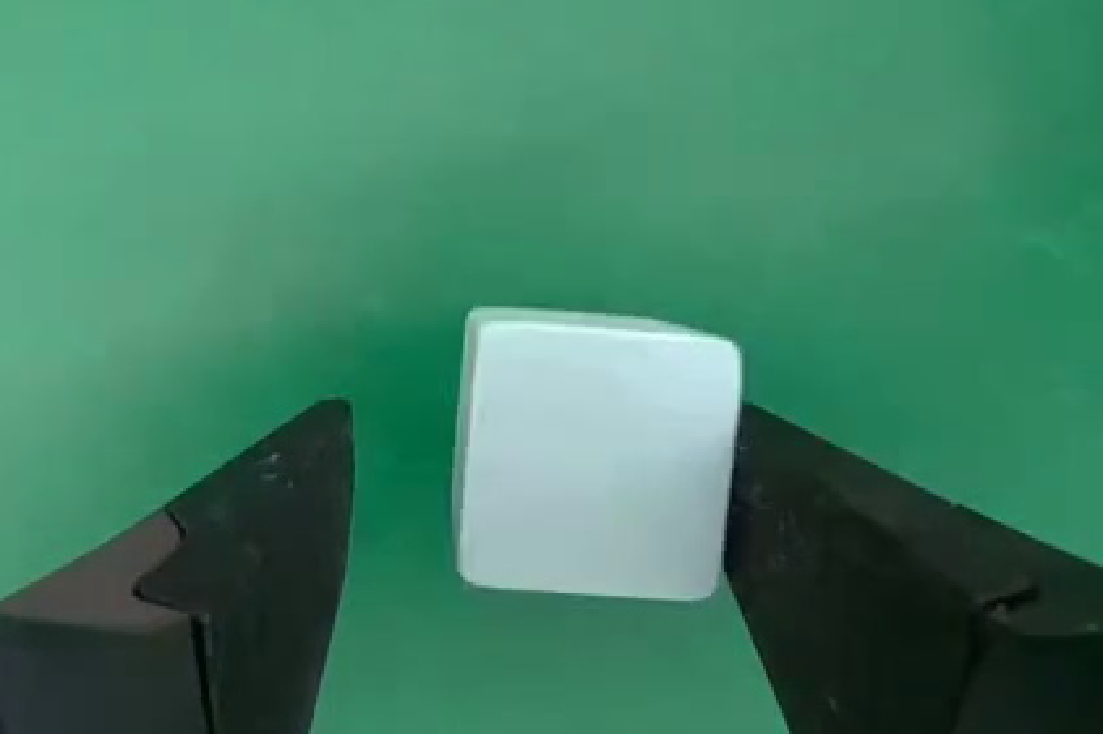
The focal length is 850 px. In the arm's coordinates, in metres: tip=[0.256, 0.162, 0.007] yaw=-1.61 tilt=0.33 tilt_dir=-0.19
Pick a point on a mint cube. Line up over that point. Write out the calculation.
Mint cube: at (599, 458)
Going straight down, the gripper lands at: (524, 445)
Error right in the image ≈ 0.006 m
Error up in the image ≈ 0.001 m
Image right, in the arm's axes = (cos(yaw), sin(yaw)) = (cos(-1.61), sin(-1.61)) = (-0.039, -0.999)
Image up, in the arm's axes = (-sin(yaw), cos(yaw)) = (0.999, -0.039)
Move = error right × image right + error up × image up = 0.006 × (-0.039, -0.999) + 0.001 × (0.999, -0.039) = (0.001, -0.006) m
New position = tip + move = (0.256, 0.162) + (0.001, -0.006) = (0.257, 0.156) m
Distance to move = √(0.001² + (-0.006)²) = 0.006 m
Already lined up (within 0.02 m)? 0.006 < 0.02, so yes
